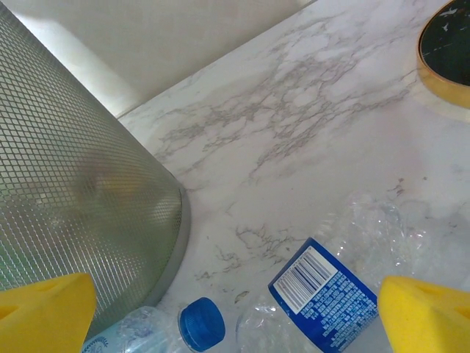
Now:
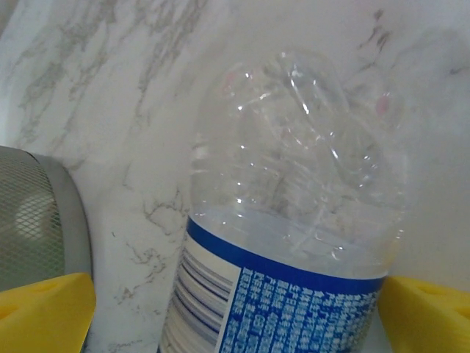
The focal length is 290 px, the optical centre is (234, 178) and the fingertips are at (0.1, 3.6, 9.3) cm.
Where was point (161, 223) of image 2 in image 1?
[245, 241]
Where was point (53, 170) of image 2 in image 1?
[180, 187]
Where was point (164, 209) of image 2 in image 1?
[250, 233]
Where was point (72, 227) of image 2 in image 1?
[184, 223]
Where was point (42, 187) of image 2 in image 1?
[175, 193]
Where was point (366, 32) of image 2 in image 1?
[393, 186]
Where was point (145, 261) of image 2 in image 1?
[226, 259]
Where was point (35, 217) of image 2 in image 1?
[167, 209]
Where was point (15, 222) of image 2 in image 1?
[153, 207]
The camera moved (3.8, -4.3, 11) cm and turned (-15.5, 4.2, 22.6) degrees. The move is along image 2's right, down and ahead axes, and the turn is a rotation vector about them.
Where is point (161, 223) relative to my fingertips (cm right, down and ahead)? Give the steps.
Match in image 1: (245, 241)
Lens distortion: small
With the camera's turn undone = (245, 241) rotated by (15.5, -4.2, -22.6) degrees = (232, 159)
Shift in x = 232 - 161 = 71 px
Pixels from centre = 232 - 234 = -2 px
Depth = (focal length × move right - pixels from centre × move ahead) / shift = (290 × 3.8 - (-2) × 11) / 71 = (1102 - (-22)) / 71 = 1124 / 71 = 15.8 cm
Right of the camera = (x - centre x) × depth / focal length = (161 - 234) × 15.8 / 290 = -4.0 cm
Down from the camera = (y - centre y) × depth / focal length = (223 - 178) × 15.8 / 290 = 2.5 cm
Offset = (right, down, depth) - fingertips = (-4.0, 2.5, 15.8) - (0.1, 3.6, 9.3) = (-4.1, -1.1, 6.5) cm
Between the fingers? no
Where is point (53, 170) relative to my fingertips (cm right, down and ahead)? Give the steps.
Match in image 1: (180, 187)
Lens distortion: small
With the camera's turn undone = (180, 187) rotated by (15.5, -4.2, -22.6) degrees = (149, 134)
Shift in x = 149 - 53 = 96 px
Pixels from centre = 149 - 234 = -85 px
Depth = (focal length × move right - pixels from centre × move ahead) / shift = (290 × 3.8 - (-85) × 11) / 96 = (1102 - (-935)) / 96 = 2037 / 96 = 21.2 cm
Right of the camera ≈ -13.4 cm
Down from the camera ≈ -0.6 cm
Offset = (right, down, depth) - fingertips = (-13.4, -0.6, 21.2) - (0.1, 3.6, 9.3) = (-13.5, -4.2, 11.9) cm
Between the fingers? no
